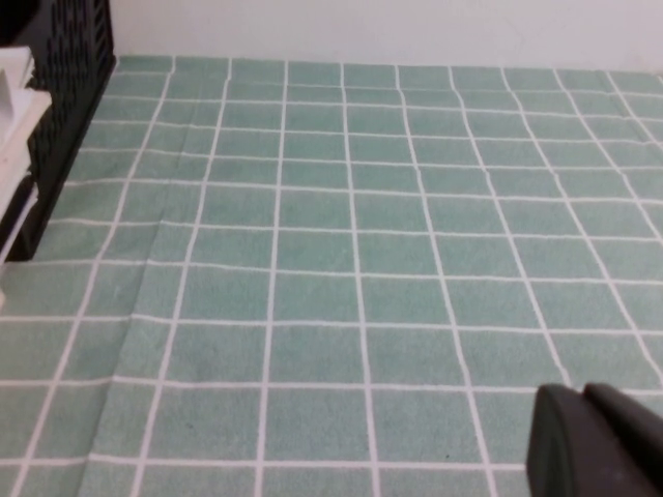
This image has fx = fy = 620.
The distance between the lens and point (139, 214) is 32.3cm.
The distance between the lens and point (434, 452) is 23.5cm.
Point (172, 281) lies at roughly 29.0cm from the camera.
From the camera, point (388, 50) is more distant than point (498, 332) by 19.2cm.
